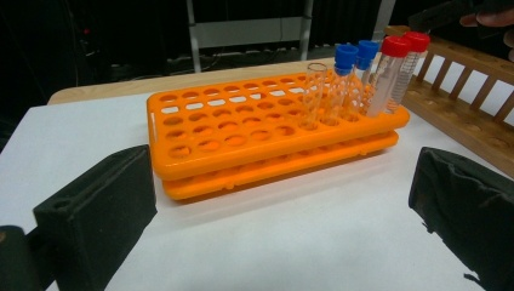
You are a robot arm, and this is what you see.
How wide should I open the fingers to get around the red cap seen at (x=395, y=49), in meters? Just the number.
0.020
